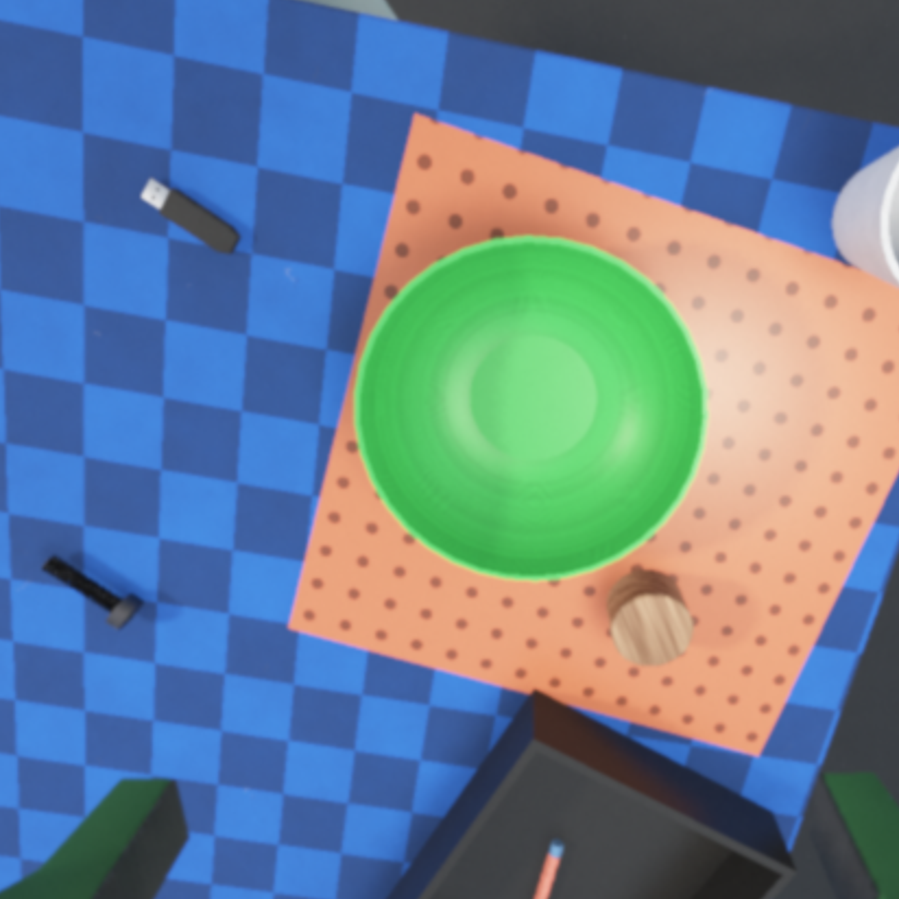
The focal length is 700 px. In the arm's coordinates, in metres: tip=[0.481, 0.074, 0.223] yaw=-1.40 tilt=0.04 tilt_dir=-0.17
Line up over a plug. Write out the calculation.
Plug: pixel (193, 217)
Spot straight below the gripper: (530, 394)
Error right in the picture ≈ -0.186 m
Error up in the picture ≈ 0.104 m
Picture right, in the arm's axes = (cos(yaw), sin(yaw)) = (cos(-1.40), sin(-1.40)) = (0.170, -0.985)
Picture up, in the arm's axes = (-sin(yaw), cos(yaw)) = (0.985, 0.170)
Move = error right × picture right + error up × picture up = -0.186 × (0.170, -0.985) + 0.104 × (0.985, 0.170) = (0.071, 0.201) m
Target = tip + move = (0.481, 0.074) + (0.071, 0.201) = (0.552, 0.275) m
Length of the move = √(0.071² + 0.201²) = 0.213 m
Lined up before moving (within 0.02 m)? 0.213 ≥ 0.02, so no
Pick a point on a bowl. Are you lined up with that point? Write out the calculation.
Bowl: pixel (531, 409)
Spot straight below the gripper: (530, 394)
Error right in the picture ≈ -0.001 m
Error up in the picture ≈ -0.009 m
Picture right, in the arm's axes = (cos(yaw), sin(yaw)) = (cos(-1.40), sin(-1.40)) = (0.170, -0.985)
Picture up, in the arm's axes = (-sin(yaw), cos(yaw)) = (0.985, 0.170)
Move = error right × picture right + error up × picture up = -0.001 × (0.170, -0.985) + (-0.009) × (0.985, 0.170) = (-0.009, -0.001) m
Target = tip + move = (0.481, 0.074) + (-0.009, -0.001) = (0.472, 0.073) m
Length of the move = √((-0.009)² + (-0.001)²) = 0.009 m
Lined up (within 0.02 m)? 0.009 < 0.02, so yes
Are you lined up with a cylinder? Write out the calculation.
Cylinder: pixel (649, 618)
Spot straight below the gripper: (530, 394)
Error right in the picture ≈ 0.070 m
Error up in the picture ≈ -0.136 m
Picture right, in the arm's axes = (cos(yaw), sin(yaw)) = (cos(-1.40), sin(-1.40)) = (0.170, -0.985)
Picture up, in the arm's axes = (-sin(yaw), cos(yaw)) = (0.985, 0.170)
Move = error right × picture right + error up × picture up = 0.070 × (0.170, -0.985) + (-0.136) × (0.985, 0.170) = (-0.122, -0.092) m
Target = tip + move = (0.481, 0.074) + (-0.122, -0.092) = (0.359, -0.018) m
Length of the move = √((-0.122)² + (-0.092)²) = 0.153 m
Lined up (within 0.02 m)? 0.153 ≥ 0.02, so no
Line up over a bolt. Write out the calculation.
Bolt: pixel (94, 592)
Spot straight below the gripper: (530, 394)
Error right in the picture ≈ -0.283 m
Error up in the picture ≈ -0.123 m
Picture right, in the arm's axes = (cos(yaw), sin(yaw)) = (cos(-1.40), sin(-1.40)) = (0.170, -0.985)
Picture up, in the arm's axes = (-sin(yaw), cos(yaw)) = (0.985, 0.170)
Move = error right × picture right + error up × picture up = -0.283 × (0.170, -0.985) + (-0.123) × (0.985, 0.170) = (-0.169, 0.258) m
Target = tip + move = (0.481, 0.074) + (-0.169, 0.258) = (0.312, 0.332) m
Length of the move = √((-0.169)² + 0.258²) = 0.308 m
Lined up before moving (within 0.02 m)? 0.308 ≥ 0.02, so no
